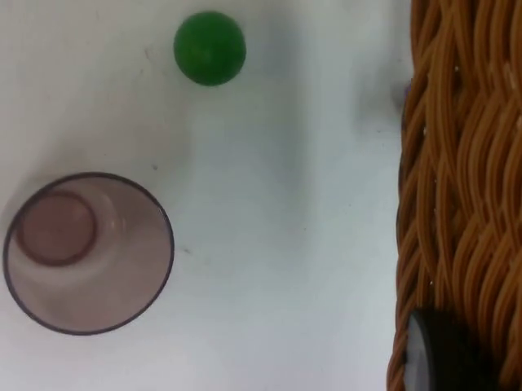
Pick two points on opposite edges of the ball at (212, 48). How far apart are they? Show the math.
Real size ≈ 4.4 cm
Edge pixels: (174, 48), (245, 48)
Apparent size = 245 − 174 = 71 px
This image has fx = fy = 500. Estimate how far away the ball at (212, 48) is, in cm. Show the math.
Distance from the camera = focal length × real size ÷ apparent size = 500 × 4.4 ÷ 71 = 31.0 cm
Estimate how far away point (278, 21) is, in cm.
36.6
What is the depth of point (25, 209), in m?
0.21
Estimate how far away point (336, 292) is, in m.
0.41
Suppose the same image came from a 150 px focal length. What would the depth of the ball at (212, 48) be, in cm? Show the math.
Distance from the camera = focal length × real size ÷ apparent size = 150 × 4.4 ÷ 71 = 9.3 cm
